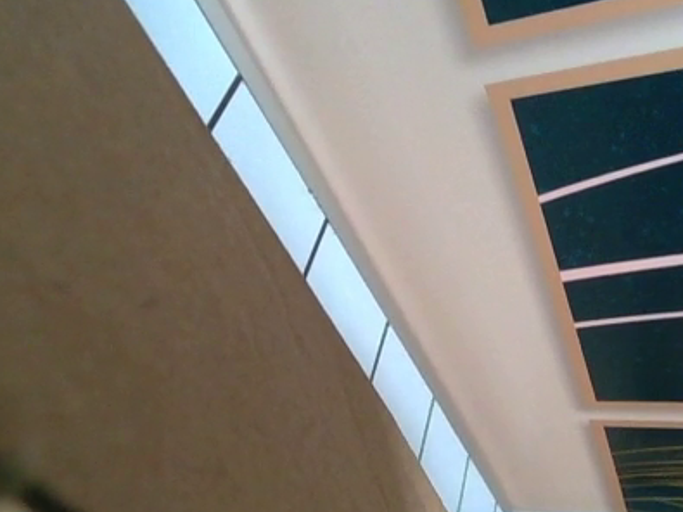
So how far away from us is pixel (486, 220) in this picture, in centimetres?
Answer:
43.0 centimetres
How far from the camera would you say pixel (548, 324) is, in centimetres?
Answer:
49.1 centimetres
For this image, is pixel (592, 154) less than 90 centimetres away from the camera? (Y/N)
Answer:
Y
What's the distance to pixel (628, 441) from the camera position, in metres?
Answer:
0.588 metres
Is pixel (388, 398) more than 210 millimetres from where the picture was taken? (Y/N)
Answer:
Y
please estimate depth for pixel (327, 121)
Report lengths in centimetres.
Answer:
40.0 centimetres
